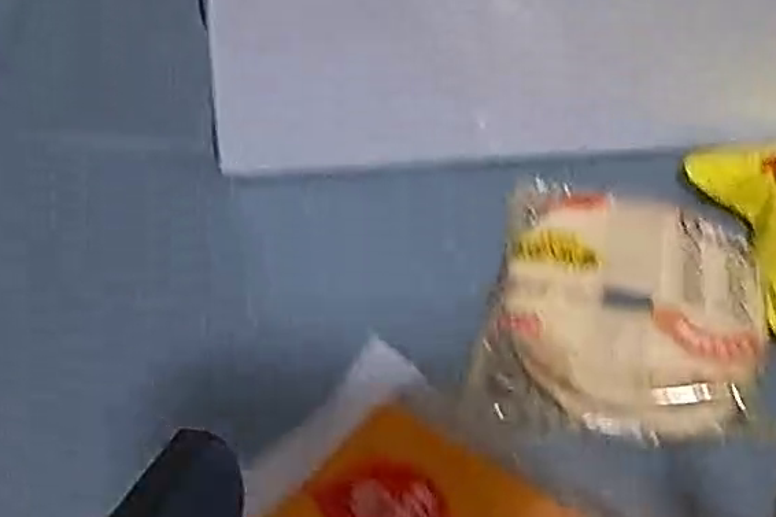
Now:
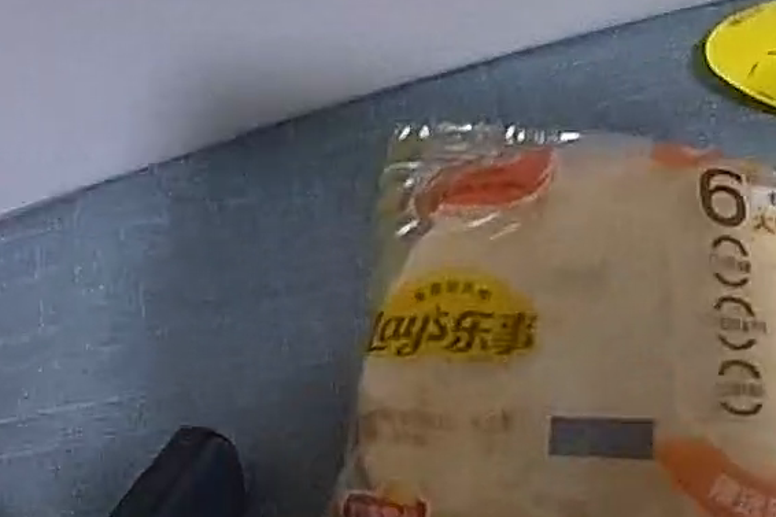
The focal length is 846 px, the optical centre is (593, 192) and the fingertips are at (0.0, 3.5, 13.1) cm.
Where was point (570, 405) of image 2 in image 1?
[613, 287]
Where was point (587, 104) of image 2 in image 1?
[620, 183]
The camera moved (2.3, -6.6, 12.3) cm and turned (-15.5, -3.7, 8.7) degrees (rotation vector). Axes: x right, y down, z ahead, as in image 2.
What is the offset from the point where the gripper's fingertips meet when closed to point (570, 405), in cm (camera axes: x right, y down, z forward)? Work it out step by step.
Match in image 1: (613, 287)
Lens distortion: small
With the camera's turn undone = (613, 287) rotated by (15.5, 3.7, -8.7) degrees = (665, 49)
Parallax in y = 49 − 405 = -356 px
Pixels from centre = 49 − 192 = -143 px
Depth = (focal length × move down − pixels from centre × move ahead) / parallax = (846 × (-6.6) − (-143) × 12.3) / (-356) = (-5583.6 − (-1758.9)) / (-356) = -3824.7 / (-356) = 10.7 cm
Right of the camera = (x − centre x) × depth / focal length = (570 − 593) × 10.7 / 846 = -0.3 cm
Down from the camera = (y − centre y) × depth / focal length = (405 − 192) × 10.7 / 846 = 2.7 cm
From the fingertips = (right, down, depth) − fingertips = (-0.3, 2.7, 10.7) − (0.0, 3.5, 13.1) = (-0.3, -0.8, -2.4) cm
Between the fingers? maybe
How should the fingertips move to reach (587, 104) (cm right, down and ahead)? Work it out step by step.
Match in image 1: (620, 183)
Lens distortion: small
With the camera's turn undone = (620, 183) rotated by (15.5, 3.7, -8.7) degrees = (658, -61)
Parallax in y = -61 − 104 = -165 px
Pixels from centre = -61 − 192 = -253 px
Depth = (focal length × move down − pixels from centre × move ahead) / parallax = (846 × (-6.6) − (-253) × 12.3) / (-165) = (-5583.6 − (-3111.9)) / (-165) = -2471.7 / (-165) = 15.0 cm
Right of the camera = (x − centre x) × depth / focal length = (587 − 593) × 15.0 / 846 = -0.1 cm
Down from the camera = (y − centre y) × depth / focal length = (104 − 192) × 15.0 / 846 = -1.6 cm
From the fingertips = (right, down, depth) − fingertips = (-0.1, -1.6, 15.0) − (0.0, 3.5, 13.1) = (-0.1, -5.1, 1.9) cm
Between the fingers? no
